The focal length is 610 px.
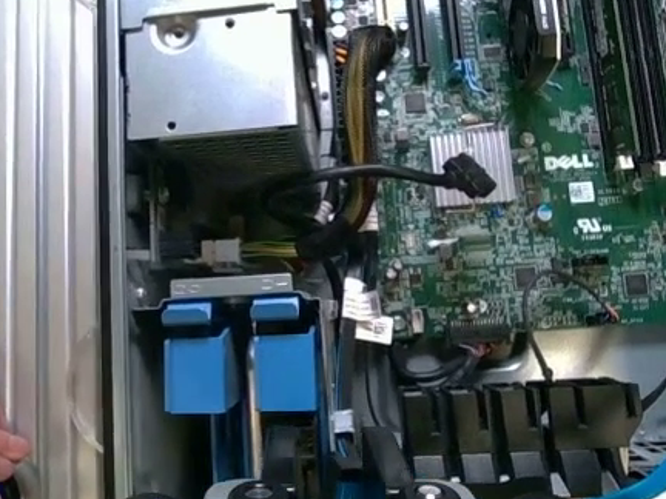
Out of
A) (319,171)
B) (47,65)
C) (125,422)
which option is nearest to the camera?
(125,422)

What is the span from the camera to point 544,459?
10.68 inches

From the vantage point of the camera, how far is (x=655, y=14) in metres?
0.362

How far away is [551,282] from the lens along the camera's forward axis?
35.3 centimetres

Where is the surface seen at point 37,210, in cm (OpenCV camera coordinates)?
(-19.9, -2.6, 39.4)

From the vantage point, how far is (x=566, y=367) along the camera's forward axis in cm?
36.3

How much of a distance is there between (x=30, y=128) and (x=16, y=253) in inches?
3.40

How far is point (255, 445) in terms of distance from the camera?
222mm

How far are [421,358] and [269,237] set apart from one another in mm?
111

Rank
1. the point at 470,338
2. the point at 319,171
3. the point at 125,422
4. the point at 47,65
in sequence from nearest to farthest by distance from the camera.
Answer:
the point at 125,422 < the point at 319,171 < the point at 470,338 < the point at 47,65

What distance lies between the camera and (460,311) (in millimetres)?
353

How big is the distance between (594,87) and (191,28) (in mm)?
249

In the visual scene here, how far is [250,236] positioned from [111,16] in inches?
6.30

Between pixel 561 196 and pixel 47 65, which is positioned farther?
pixel 47 65

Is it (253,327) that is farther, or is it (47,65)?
(47,65)

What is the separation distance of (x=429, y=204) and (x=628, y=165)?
0.107 metres

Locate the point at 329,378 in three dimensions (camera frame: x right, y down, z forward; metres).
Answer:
(-0.002, 0.048, 0.231)

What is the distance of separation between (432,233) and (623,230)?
0.107 m

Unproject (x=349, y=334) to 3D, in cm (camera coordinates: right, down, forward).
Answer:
(0.7, 4.0, 29.2)

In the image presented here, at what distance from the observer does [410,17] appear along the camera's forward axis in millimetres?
364

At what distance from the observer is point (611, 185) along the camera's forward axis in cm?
35.7

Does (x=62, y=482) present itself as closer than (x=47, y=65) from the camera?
Yes

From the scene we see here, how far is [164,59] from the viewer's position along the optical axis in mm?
218
